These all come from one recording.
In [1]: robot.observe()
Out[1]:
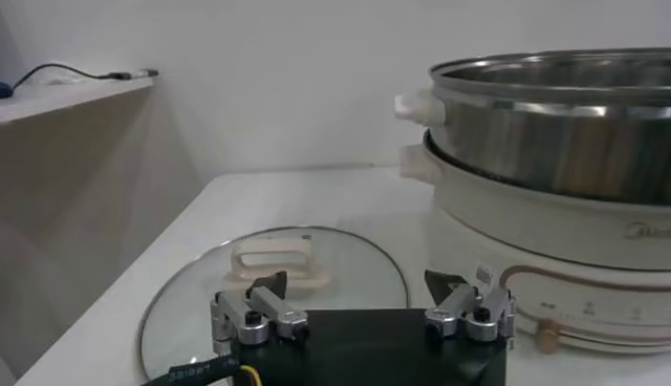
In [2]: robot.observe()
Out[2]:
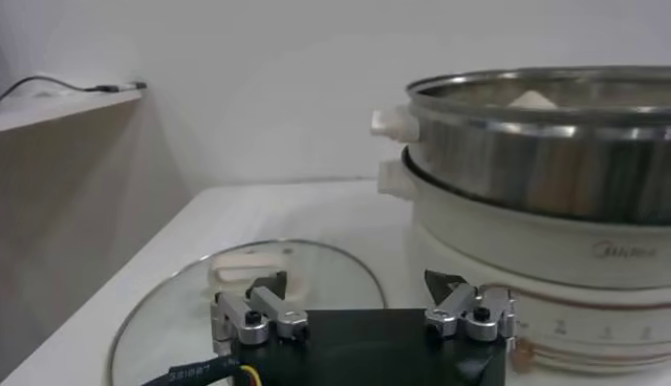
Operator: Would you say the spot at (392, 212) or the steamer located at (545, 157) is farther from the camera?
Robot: The spot at (392, 212)
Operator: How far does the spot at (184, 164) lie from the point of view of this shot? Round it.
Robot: Approximately 72 centimetres
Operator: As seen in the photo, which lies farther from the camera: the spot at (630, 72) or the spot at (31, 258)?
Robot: The spot at (31, 258)
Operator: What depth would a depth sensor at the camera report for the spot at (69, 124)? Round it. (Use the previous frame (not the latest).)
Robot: Approximately 70 centimetres
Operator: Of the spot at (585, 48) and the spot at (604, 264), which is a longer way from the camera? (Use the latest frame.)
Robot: The spot at (585, 48)
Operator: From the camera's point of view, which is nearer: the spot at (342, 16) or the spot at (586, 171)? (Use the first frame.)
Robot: The spot at (586, 171)
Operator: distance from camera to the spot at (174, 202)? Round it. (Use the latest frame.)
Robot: Approximately 75 centimetres
